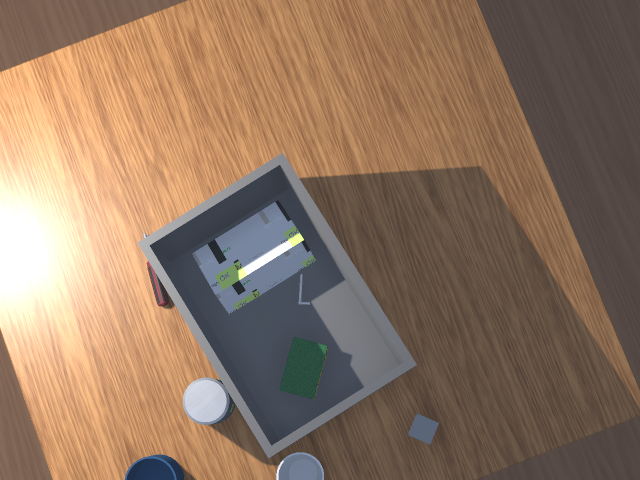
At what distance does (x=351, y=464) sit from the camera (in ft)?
6.82

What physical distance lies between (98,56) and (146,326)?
1.561ft

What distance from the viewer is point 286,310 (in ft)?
6.93

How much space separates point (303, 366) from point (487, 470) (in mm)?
347

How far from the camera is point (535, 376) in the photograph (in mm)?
2089

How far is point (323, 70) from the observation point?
7.113 feet

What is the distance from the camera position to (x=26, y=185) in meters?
2.16

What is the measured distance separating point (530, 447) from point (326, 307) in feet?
1.33

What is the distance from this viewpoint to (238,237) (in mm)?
2064

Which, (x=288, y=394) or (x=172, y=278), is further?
(x=288, y=394)

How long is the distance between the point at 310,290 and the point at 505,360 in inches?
13.54

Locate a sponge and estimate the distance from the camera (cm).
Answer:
[303, 368], 206.4 cm

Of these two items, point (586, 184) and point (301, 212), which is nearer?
point (301, 212)

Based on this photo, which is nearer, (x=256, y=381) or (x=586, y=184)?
(x=256, y=381)

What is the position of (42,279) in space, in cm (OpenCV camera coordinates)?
(-46.9, 6.7, 213.6)

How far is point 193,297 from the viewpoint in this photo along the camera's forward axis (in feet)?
6.96

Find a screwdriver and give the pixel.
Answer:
(157,286)

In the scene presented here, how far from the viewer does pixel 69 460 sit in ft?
6.87

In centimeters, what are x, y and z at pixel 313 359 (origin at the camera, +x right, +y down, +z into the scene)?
(-1.1, 19.5, 206.6)
